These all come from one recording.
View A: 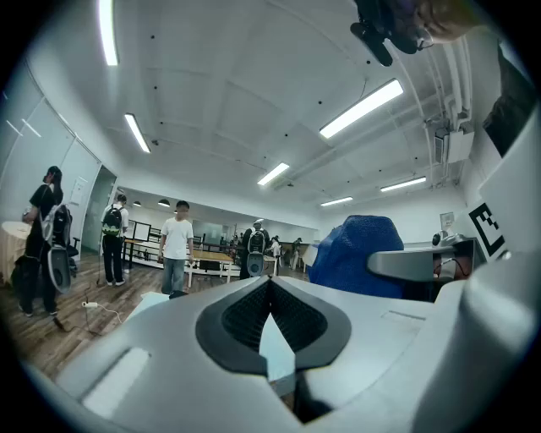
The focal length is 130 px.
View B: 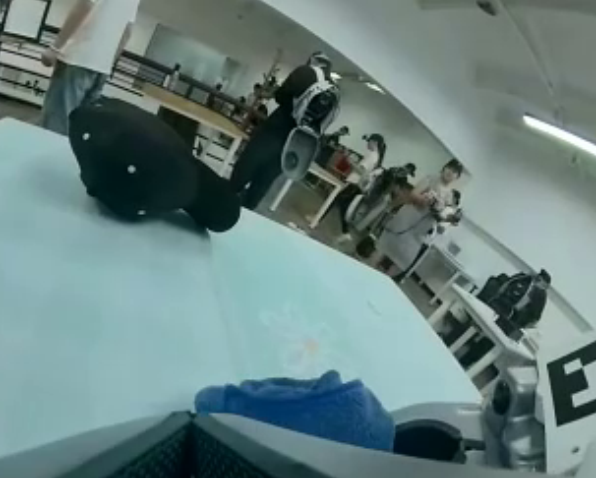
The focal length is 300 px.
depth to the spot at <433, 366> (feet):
2
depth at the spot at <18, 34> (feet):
5
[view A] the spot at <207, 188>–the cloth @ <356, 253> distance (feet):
14
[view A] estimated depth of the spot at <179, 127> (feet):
8
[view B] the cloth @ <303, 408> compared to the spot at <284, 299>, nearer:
cloth @ <303, 408>
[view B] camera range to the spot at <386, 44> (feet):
12
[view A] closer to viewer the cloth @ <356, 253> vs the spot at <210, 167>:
cloth @ <356, 253>
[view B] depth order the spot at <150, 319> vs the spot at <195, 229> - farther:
spot at <195, 229>
